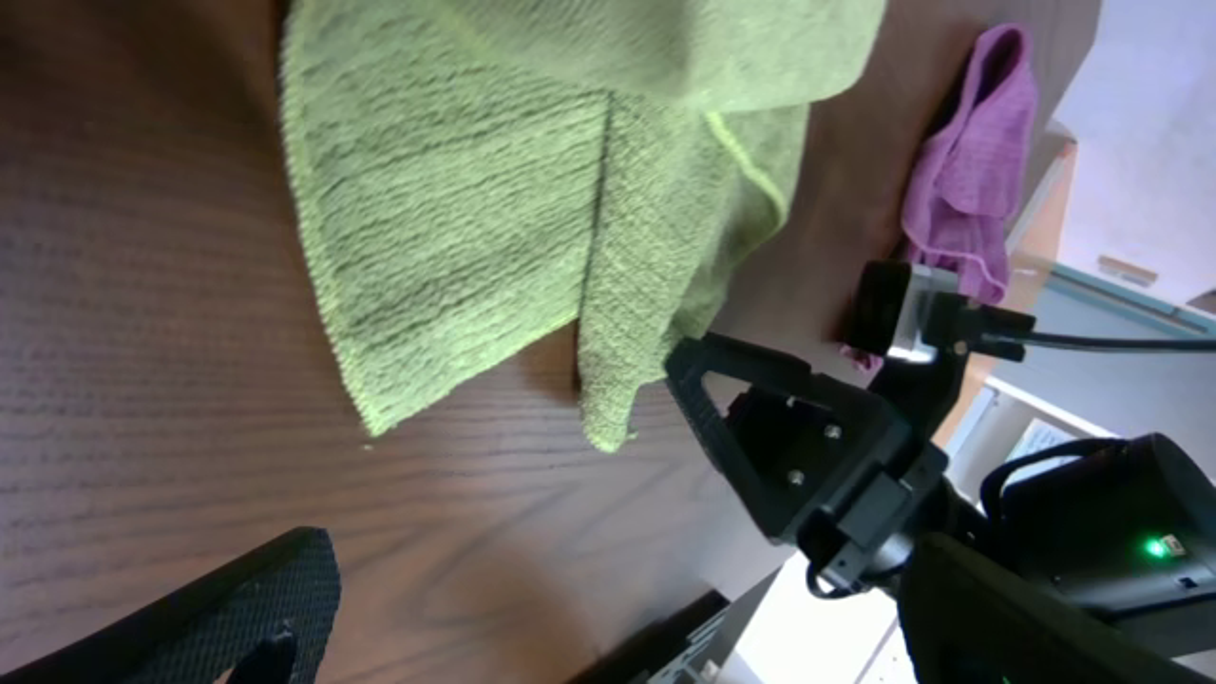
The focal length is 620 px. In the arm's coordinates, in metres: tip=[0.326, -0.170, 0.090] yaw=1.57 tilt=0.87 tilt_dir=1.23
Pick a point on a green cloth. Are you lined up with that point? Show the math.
Green cloth: at (542, 143)
Going straight down, the gripper lands at: (289, 293)
Gap right in the picture ≈ 0.078 m
Gap up in the picture ≈ 0.014 m
Picture right, in the arm's axes = (cos(yaw), sin(yaw)) = (cos(1.57), sin(1.57)) = (0.001, 1.000)
Picture up, in the arm's axes = (-sin(yaw), cos(yaw)) = (-1.000, 0.001)
Move = gap right · picture right + gap up · picture up = 0.078 · (0.001, 1.000) + 0.014 · (-1.000, 0.001) = (-0.014, 0.078) m
Goal = tip + move = (0.326, -0.170) + (-0.014, 0.078) = (0.312, -0.092) m
Distance to move = √((-0.014)² + 0.078²) = 0.079 m
Lined up (within 0.02 m)? 0.079 ≥ 0.02, so no
